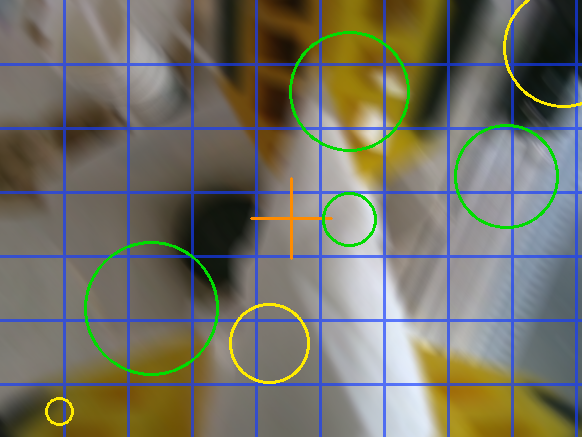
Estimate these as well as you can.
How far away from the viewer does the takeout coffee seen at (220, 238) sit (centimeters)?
Close to 32.5 cm.

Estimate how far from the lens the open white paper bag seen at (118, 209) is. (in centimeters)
That's 28.3 cm.

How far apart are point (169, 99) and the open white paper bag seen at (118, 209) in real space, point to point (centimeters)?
Just about 18.2 cm.

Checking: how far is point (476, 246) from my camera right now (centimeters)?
43.7 cm, roughly.

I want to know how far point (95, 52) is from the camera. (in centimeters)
36.5 cm from the camera.

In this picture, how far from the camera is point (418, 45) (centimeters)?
That's 6.3 cm.

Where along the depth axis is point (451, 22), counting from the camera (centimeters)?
Around 6.0 cm.

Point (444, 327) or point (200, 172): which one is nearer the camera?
It looks like point (200, 172) is nearer.

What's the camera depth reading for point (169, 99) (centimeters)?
Approximately 41.0 cm.

